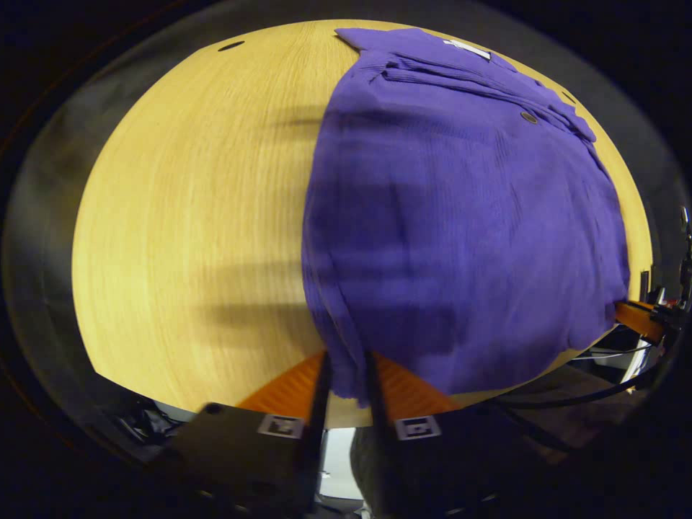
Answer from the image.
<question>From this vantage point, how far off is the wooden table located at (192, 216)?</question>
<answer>147 millimeters</answer>
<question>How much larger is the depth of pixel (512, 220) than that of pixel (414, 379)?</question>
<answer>41 millimeters</answer>
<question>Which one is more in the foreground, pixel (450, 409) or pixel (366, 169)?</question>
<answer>pixel (450, 409)</answer>
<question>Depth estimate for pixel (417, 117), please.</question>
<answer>144 millimeters</answer>
